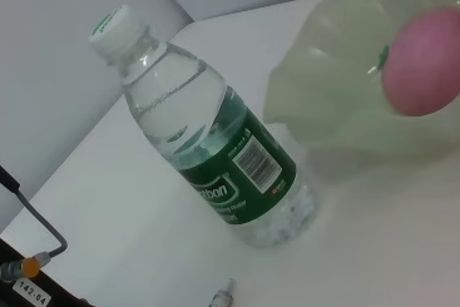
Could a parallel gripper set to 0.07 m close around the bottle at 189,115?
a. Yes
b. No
a. Yes
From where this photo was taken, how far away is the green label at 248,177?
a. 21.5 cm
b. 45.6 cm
b. 45.6 cm
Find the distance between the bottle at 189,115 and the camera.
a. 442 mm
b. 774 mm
a. 442 mm
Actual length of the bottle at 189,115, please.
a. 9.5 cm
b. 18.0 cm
b. 18.0 cm
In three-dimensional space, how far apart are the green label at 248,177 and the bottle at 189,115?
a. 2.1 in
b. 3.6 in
a. 2.1 in
